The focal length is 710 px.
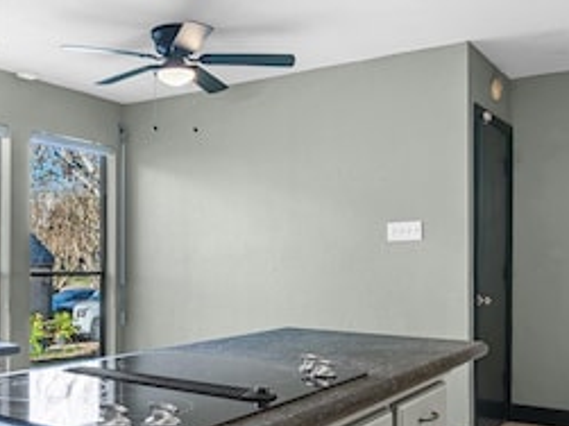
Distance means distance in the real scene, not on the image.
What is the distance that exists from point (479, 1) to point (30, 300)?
354 cm

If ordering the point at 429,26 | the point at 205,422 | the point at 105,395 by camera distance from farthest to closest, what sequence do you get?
the point at 429,26
the point at 105,395
the point at 205,422

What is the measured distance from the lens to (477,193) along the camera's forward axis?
4.99 m

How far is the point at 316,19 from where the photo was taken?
432 centimetres

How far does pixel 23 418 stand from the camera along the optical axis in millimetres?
1211

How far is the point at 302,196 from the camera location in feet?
18.0

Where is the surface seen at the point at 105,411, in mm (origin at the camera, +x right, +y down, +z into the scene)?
(-343, 379, 1290)

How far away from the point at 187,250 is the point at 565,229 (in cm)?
294

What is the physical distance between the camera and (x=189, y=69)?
155 inches

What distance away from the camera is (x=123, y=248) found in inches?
244

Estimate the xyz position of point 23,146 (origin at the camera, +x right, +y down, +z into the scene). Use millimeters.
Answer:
(-1949, -500, 5073)

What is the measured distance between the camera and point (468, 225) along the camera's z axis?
15.9 ft

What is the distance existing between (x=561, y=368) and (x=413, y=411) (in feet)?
13.8

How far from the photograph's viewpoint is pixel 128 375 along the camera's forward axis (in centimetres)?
169

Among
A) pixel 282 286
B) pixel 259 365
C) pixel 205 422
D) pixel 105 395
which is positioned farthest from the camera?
pixel 282 286

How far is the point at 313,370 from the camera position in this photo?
5.63 feet

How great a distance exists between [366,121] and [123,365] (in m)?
3.71

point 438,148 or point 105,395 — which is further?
point 438,148

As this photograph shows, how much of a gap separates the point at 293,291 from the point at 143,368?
369 centimetres

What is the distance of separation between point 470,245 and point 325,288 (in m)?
1.08

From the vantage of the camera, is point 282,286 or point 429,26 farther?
point 282,286

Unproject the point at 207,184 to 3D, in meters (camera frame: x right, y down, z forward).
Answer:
(-0.66, -0.23, 5.88)

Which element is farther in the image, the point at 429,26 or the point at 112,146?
the point at 112,146
